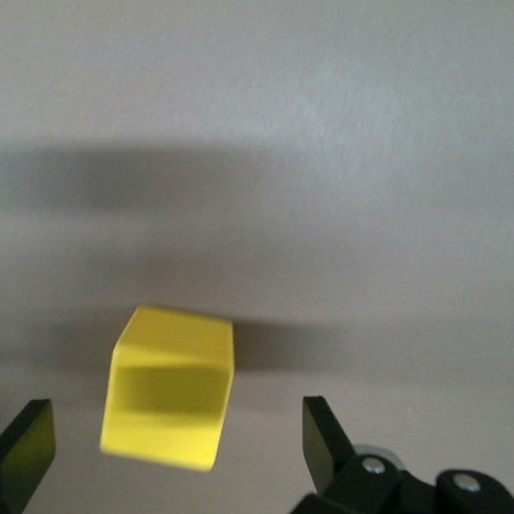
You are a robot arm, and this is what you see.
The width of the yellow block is 2.0 inches.
